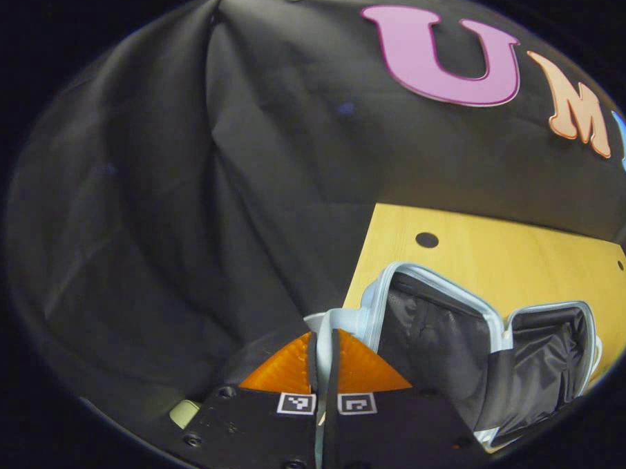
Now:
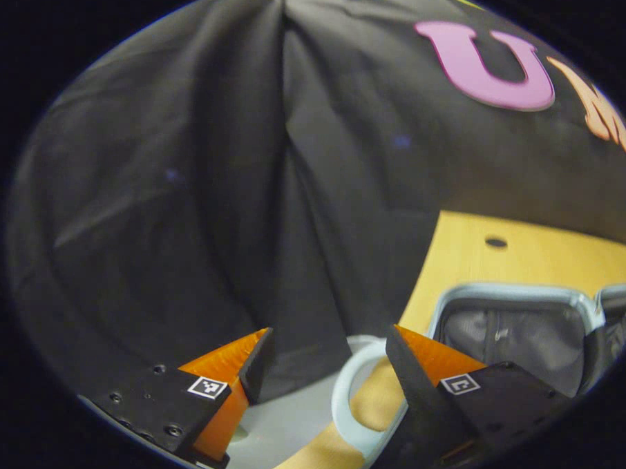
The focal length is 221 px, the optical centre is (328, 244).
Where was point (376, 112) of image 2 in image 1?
[306, 108]
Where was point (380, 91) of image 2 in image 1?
[311, 86]
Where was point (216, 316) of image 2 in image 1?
[183, 327]
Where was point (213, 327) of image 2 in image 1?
[183, 337]
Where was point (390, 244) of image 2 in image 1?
[328, 234]
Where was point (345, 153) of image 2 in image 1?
[274, 153]
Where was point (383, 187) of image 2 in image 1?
[316, 183]
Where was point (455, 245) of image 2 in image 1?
[388, 239]
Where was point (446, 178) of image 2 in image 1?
[380, 172]
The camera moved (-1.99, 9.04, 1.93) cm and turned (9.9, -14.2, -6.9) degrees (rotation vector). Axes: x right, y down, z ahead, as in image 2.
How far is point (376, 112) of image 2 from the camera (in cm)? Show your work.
Match in image 1: (306, 108)
Lens distortion: too large to triangulate
Estimated depth: about 42.3 cm
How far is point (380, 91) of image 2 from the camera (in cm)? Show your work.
Match in image 1: (311, 86)
Lens distortion: too large to triangulate
Estimated depth: about 38.2 cm
